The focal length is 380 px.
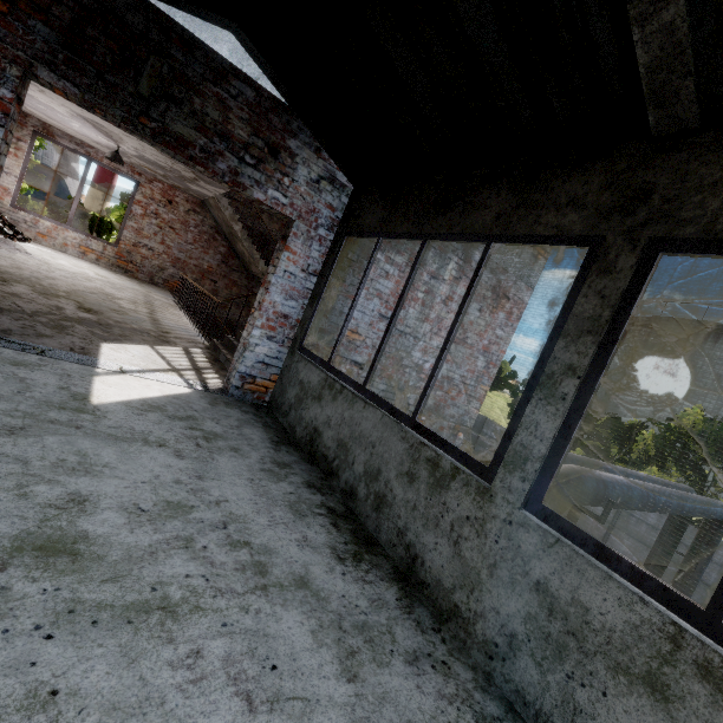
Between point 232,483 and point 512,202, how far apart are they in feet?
9.13

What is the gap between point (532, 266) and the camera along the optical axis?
22.0 ft

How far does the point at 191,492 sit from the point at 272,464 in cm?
89

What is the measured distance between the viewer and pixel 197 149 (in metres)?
3.68

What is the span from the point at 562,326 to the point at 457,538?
137 centimetres

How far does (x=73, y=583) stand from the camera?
59.5 inches

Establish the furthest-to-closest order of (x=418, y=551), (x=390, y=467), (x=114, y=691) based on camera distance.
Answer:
(x=390, y=467) > (x=418, y=551) > (x=114, y=691)

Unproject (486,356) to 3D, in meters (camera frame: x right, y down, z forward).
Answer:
(2.25, -0.09, 6.78)

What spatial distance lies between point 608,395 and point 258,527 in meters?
93.4

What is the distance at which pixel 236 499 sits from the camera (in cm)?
253

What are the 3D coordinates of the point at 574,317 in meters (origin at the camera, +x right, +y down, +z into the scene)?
(1.17, -0.24, 2.06)

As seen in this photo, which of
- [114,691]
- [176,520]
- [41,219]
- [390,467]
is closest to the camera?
[114,691]

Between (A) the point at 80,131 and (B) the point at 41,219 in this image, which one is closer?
(A) the point at 80,131

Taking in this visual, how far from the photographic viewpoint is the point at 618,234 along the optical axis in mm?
1995

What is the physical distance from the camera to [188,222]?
42.0 ft

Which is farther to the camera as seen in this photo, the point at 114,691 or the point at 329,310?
the point at 329,310

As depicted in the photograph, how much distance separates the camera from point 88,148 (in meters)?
11.0

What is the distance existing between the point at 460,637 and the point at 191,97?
474 centimetres

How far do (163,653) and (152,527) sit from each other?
2.38 feet

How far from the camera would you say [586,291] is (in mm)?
2045

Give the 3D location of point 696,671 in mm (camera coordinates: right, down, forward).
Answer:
(1219, 1128, 1355)

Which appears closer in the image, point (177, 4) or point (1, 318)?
point (177, 4)

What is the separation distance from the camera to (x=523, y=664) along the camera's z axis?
1.79 meters
